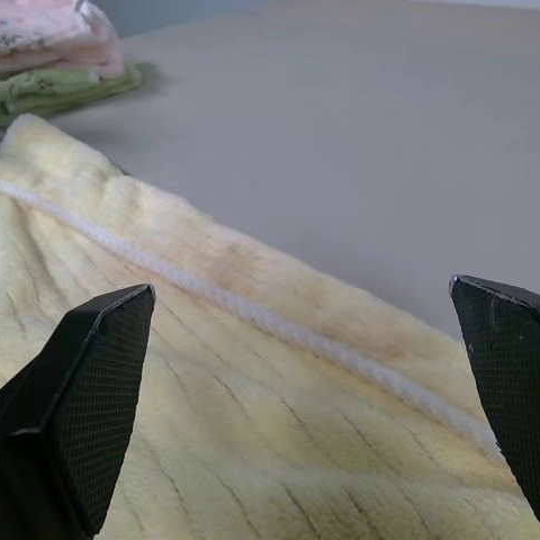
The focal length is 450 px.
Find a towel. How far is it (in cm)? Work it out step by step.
Location: (44, 92)
Edge pixels: (50, 70), (54, 112)
Apparent size = √((54 − 50)² + (112 − 70)²) = 42 px
True size ≈ 4.2 cm
Distance from the camera = focal length × true size / apparent size = 450 × 4.2 / 42 = 45.0 cm
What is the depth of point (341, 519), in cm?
12.6
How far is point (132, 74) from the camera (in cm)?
50.9
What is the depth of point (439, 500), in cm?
12.7
